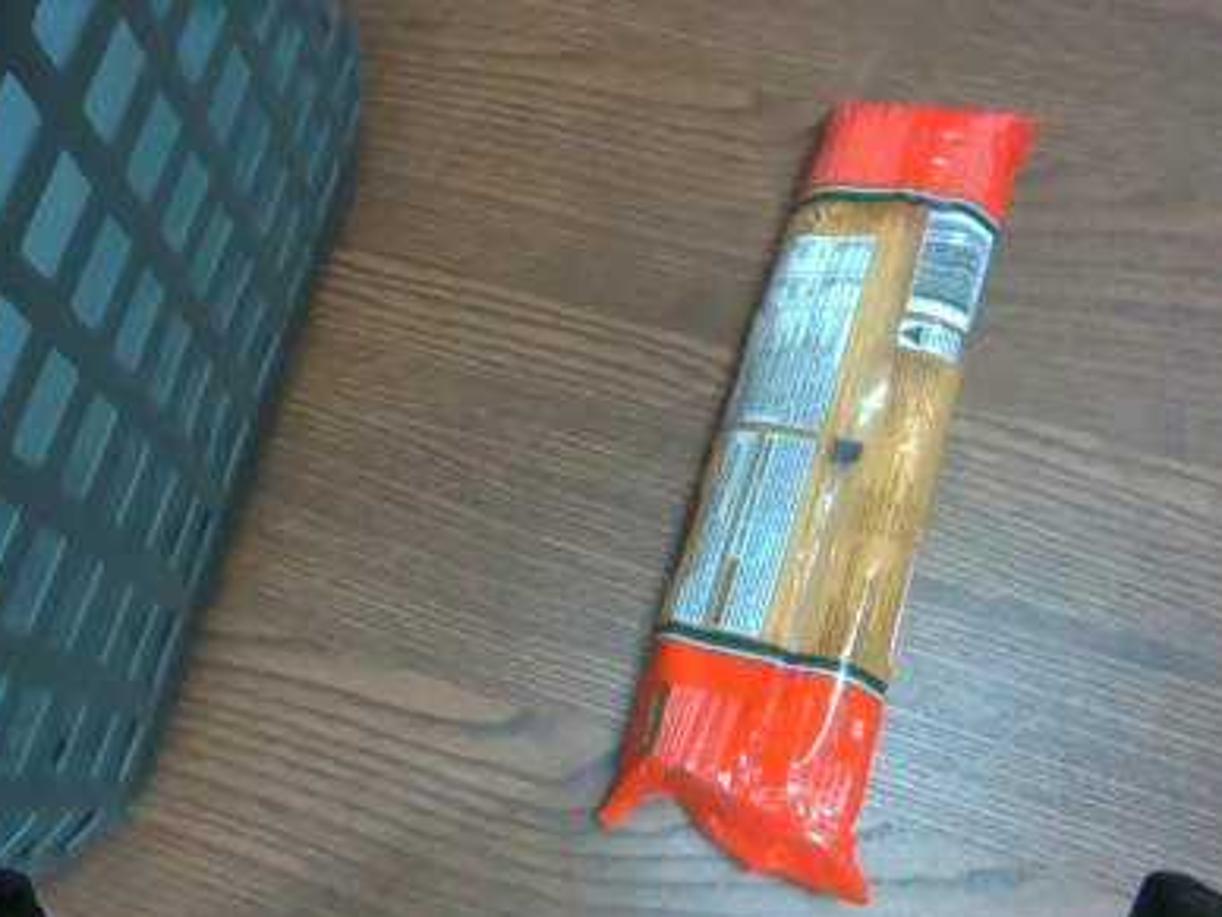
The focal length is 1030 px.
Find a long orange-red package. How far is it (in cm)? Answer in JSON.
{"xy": [766, 672], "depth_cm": 33.1}
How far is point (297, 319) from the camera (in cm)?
39.4
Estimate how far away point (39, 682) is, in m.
0.265
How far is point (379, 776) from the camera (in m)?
0.366
